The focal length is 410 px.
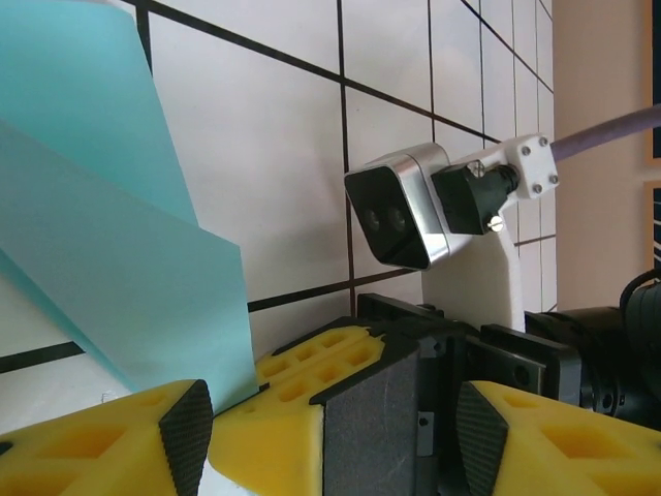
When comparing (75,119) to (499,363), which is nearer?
(75,119)

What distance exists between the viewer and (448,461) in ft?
0.459

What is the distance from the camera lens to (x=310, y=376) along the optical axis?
13.4cm

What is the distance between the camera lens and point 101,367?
11.4 cm

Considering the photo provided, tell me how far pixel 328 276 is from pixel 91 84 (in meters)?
0.119

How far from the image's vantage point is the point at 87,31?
11.1 centimetres

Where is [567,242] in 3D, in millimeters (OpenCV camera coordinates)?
(368, -13, 624)

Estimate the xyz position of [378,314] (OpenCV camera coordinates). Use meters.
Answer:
(0.023, 0.029, 0.186)

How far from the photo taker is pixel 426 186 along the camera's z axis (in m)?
0.138

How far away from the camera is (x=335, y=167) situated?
0.639 ft

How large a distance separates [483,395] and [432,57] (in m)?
0.255

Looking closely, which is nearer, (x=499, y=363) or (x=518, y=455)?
(x=518, y=455)

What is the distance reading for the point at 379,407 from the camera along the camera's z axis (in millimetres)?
123

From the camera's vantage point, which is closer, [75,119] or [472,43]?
[75,119]

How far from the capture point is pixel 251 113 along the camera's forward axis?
0.511ft

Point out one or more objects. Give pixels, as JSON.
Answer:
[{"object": "purple cable", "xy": [609, 129]}]

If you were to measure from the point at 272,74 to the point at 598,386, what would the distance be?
0.577ft

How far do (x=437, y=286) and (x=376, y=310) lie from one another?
3.1 cm
